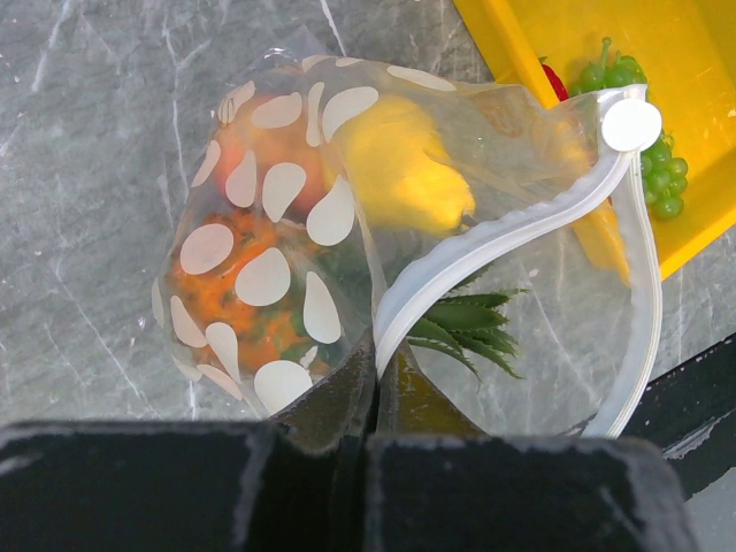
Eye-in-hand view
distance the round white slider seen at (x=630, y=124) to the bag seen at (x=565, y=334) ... 28 centimeters
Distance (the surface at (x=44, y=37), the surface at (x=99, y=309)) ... 17 centimeters
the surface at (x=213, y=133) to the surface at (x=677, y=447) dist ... 46 centimeters
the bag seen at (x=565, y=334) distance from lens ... 40 centimeters
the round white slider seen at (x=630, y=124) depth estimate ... 15 centimeters
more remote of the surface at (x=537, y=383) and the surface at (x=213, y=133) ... the surface at (x=537, y=383)
